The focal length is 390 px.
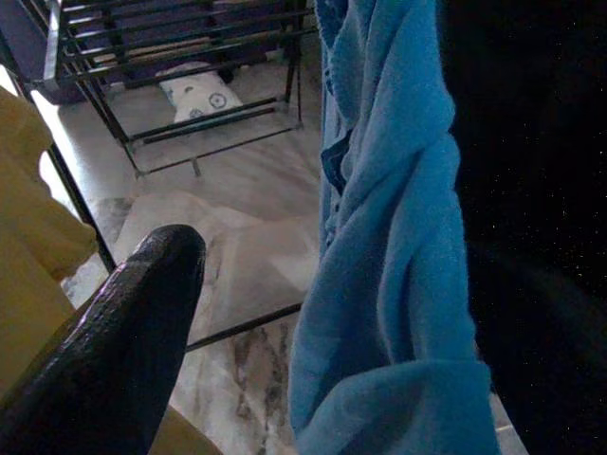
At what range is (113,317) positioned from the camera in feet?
0.203

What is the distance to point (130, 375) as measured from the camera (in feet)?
0.204

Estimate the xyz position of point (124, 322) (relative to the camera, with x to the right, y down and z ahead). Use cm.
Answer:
(-3.0, 1.6, 6.2)

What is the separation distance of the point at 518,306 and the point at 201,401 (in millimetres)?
776

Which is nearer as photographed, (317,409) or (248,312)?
(317,409)

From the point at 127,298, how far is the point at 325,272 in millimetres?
37

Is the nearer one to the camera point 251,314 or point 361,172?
point 361,172

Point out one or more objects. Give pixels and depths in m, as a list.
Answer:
- cloth (399, 238): 0.063 m

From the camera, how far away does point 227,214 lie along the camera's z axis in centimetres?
102.1

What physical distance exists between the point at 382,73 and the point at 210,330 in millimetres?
829

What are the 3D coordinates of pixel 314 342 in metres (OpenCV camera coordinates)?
(0.001, 0.026, 0.086)

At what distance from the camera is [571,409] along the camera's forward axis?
62mm

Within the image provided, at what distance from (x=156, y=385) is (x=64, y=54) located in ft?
2.397

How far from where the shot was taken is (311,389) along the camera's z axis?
8.7 cm

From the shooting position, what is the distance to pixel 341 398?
73 millimetres

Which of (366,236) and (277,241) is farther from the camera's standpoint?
(277,241)

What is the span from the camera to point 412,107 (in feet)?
0.204

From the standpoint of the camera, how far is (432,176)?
61mm
